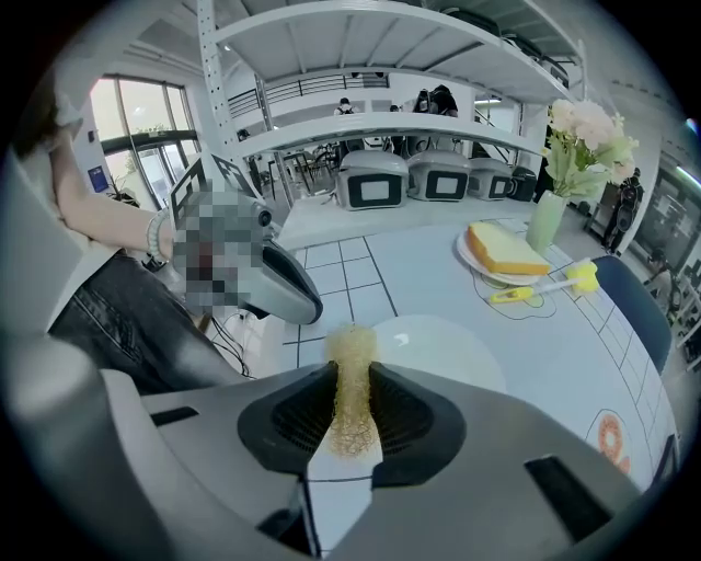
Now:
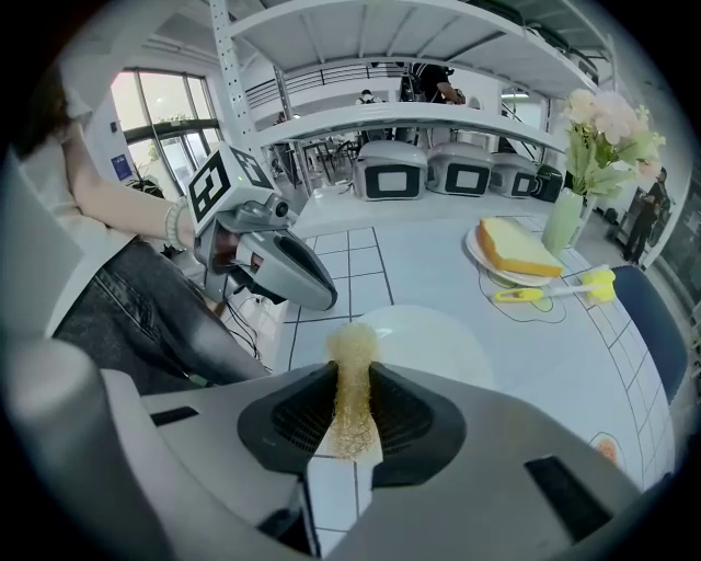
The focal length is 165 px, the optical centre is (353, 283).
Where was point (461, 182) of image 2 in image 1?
[441, 188]
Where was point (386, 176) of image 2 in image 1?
[368, 186]
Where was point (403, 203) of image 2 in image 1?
[386, 211]
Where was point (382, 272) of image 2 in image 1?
[381, 283]
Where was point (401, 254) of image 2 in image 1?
[396, 263]
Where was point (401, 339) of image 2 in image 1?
[410, 349]
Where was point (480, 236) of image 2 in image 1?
[470, 241]
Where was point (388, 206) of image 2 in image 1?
[371, 215]
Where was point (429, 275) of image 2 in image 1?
[427, 283]
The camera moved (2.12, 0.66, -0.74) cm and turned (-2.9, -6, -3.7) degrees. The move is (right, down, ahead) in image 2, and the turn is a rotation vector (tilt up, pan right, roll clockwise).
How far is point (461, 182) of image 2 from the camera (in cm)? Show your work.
Match in image 1: (441, 188)
Lens distortion: too large to triangulate
Depth ≈ 64.8 cm
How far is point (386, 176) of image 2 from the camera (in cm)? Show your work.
Match in image 1: (368, 186)
Lens distortion: too large to triangulate
Depth ≈ 62.7 cm
